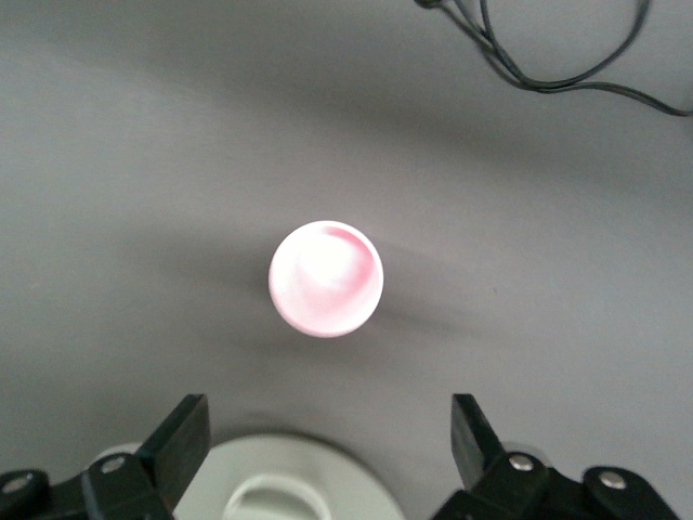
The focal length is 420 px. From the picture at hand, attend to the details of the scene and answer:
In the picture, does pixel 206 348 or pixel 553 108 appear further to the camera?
pixel 206 348

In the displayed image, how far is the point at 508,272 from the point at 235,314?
0.240 m

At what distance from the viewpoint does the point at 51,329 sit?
396 millimetres

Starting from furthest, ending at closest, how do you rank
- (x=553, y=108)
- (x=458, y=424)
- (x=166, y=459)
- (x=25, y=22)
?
(x=25, y=22) > (x=553, y=108) > (x=458, y=424) > (x=166, y=459)

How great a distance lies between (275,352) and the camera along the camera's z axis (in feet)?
1.239

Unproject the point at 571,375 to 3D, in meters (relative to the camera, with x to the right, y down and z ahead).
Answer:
(0.189, 0.097, 0.356)

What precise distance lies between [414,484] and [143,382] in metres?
0.270

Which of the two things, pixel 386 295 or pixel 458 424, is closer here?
pixel 458 424

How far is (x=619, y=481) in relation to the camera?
9.4cm

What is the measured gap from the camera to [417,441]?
376mm

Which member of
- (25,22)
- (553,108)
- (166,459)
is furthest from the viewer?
(25,22)

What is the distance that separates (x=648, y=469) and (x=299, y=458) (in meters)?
0.301

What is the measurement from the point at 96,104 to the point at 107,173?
0.060m

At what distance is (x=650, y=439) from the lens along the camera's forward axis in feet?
1.169

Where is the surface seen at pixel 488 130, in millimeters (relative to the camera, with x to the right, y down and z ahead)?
(112, -106, 337)

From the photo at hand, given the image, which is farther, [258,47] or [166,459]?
[258,47]

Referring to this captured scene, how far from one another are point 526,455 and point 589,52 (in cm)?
33.4

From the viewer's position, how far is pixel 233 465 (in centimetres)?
32.6

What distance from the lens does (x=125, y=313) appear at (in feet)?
1.268

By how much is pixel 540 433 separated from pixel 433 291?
15.8cm

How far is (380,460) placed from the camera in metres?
0.382

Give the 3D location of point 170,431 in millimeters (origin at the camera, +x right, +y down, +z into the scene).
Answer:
(-54, 51, 124)

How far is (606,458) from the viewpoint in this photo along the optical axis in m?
0.362
